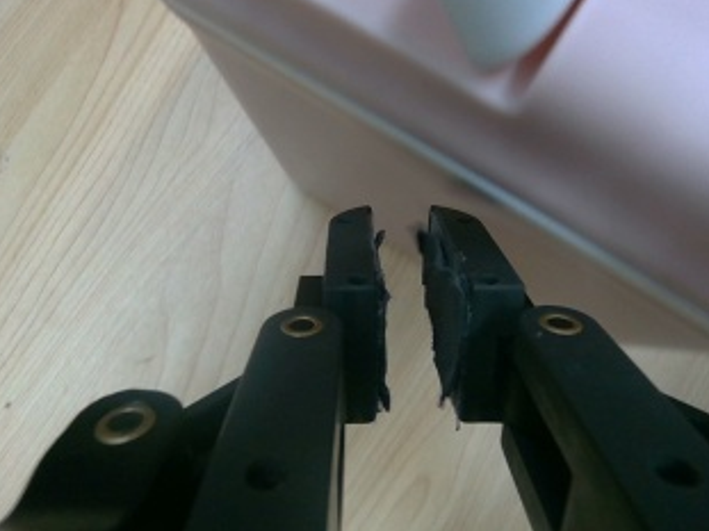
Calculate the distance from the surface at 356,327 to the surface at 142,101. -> Taking depth into account, the surface at 356,327 and the surface at 142,101 are 18.6 centimeters apart.
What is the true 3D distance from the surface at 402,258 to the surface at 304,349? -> Measured in 3D, the distance from the surface at 402,258 to the surface at 304,349 is 13.7 centimeters.
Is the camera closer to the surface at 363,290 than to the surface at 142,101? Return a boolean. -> True
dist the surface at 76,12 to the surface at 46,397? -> In the real scene, the surface at 76,12 and the surface at 46,397 are separated by 17.3 centimeters, point to point.
